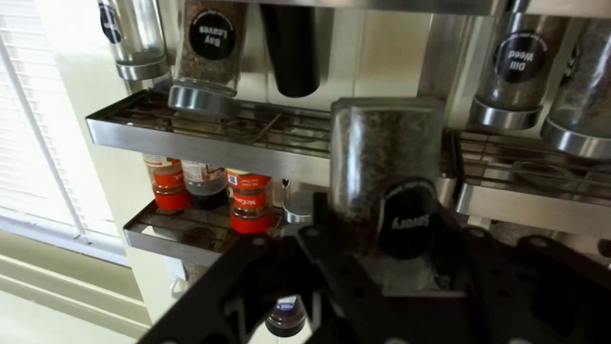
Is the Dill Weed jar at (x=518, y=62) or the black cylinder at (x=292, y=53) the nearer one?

The Dill Weed jar

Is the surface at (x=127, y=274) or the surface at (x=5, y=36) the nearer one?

The surface at (x=5, y=36)

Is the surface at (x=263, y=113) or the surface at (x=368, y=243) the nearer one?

The surface at (x=368, y=243)

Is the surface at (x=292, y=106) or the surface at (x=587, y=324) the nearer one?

The surface at (x=587, y=324)

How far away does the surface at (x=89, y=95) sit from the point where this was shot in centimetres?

38.0 centimetres

